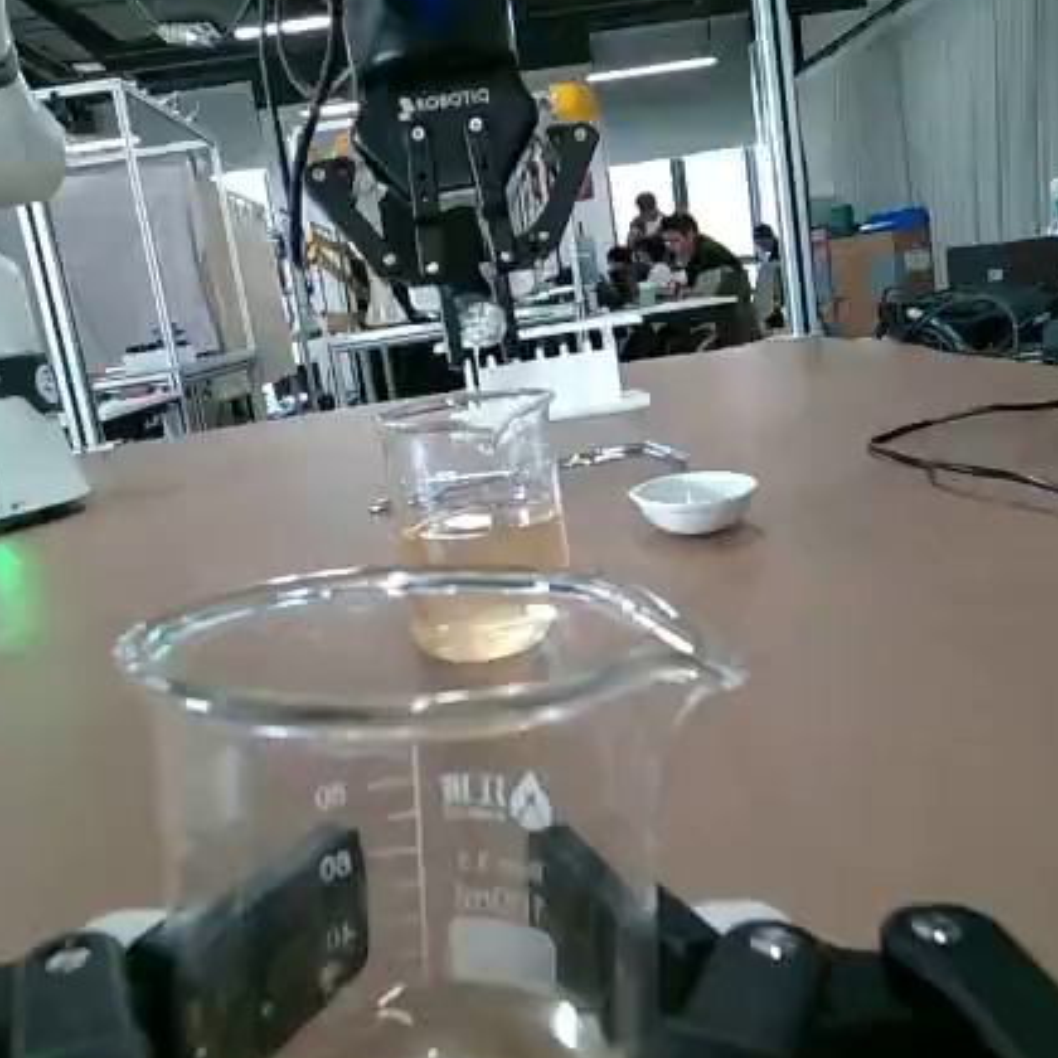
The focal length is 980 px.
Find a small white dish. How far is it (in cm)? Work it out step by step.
Position in the image: (696, 502)
Edge pixels: (638, 503), (749, 503)
Apparent size = 749 - 638 = 111 px
True size ≈ 5.7 cm
Distance from the camera = focal length * true size / apparent size = 980 * 5.7 / 111 = 50.3 cm
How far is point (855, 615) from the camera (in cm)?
38.2
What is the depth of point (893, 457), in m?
0.63
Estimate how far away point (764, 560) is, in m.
0.47
